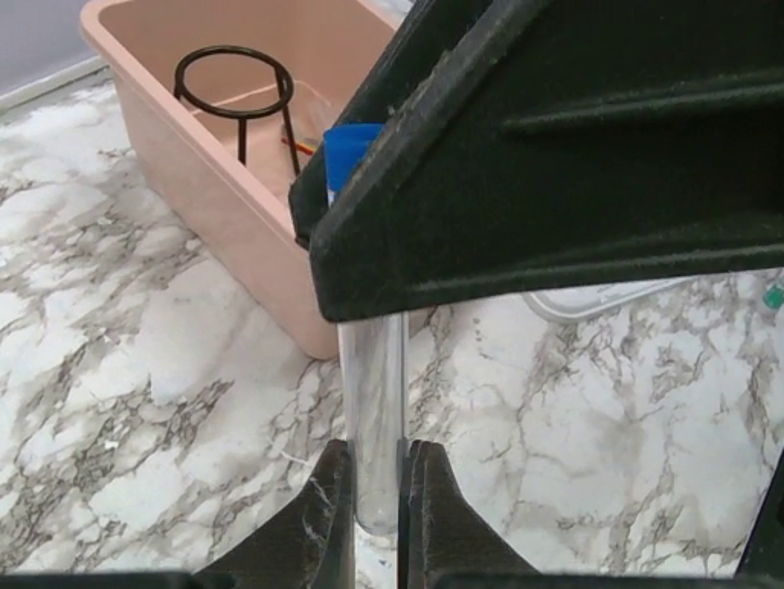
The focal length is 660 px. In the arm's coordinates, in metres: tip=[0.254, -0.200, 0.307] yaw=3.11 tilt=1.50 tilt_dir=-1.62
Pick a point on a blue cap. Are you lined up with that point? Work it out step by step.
Blue cap: pixel (347, 141)
Where the gripper would land if lowered straight down: (390, 457)
Gap right in the picture ≈ -0.018 m
Gap up in the picture ≈ 0.022 m
Picture right, in the arm's axes = (cos(yaw), sin(yaw)) = (cos(3.11), sin(3.11)) = (-1.000, 0.032)
Picture up, in the arm's axes = (-sin(yaw), cos(yaw)) = (-0.032, -1.000)
Move = gap right × picture right + gap up × picture up = -0.018 × (-1.000, 0.032) + 0.022 × (-0.032, -1.000) = (0.017, -0.023) m
Goal = tip + move = (0.254, -0.200) + (0.017, -0.023) = (0.271, -0.223) m
Distance to move = √(0.017² + (-0.023)²) = 0.029 m
Lined up (within 0.02 m)? 0.029 ≥ 0.02, so no
